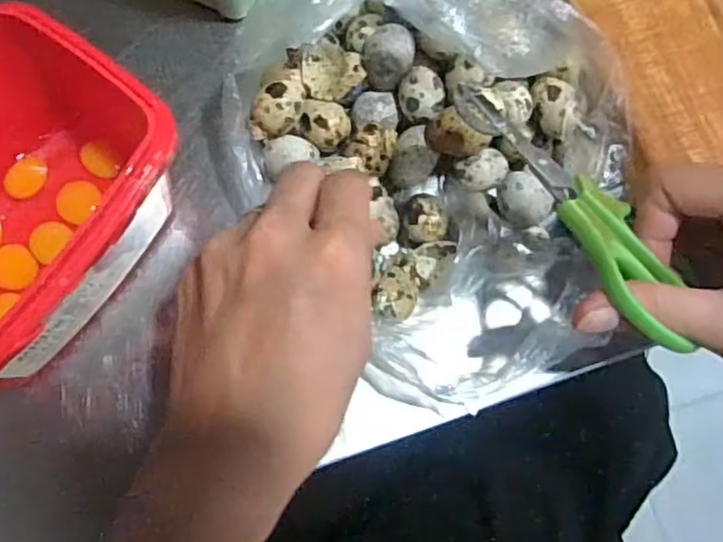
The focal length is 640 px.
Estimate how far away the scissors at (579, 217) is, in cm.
25.0
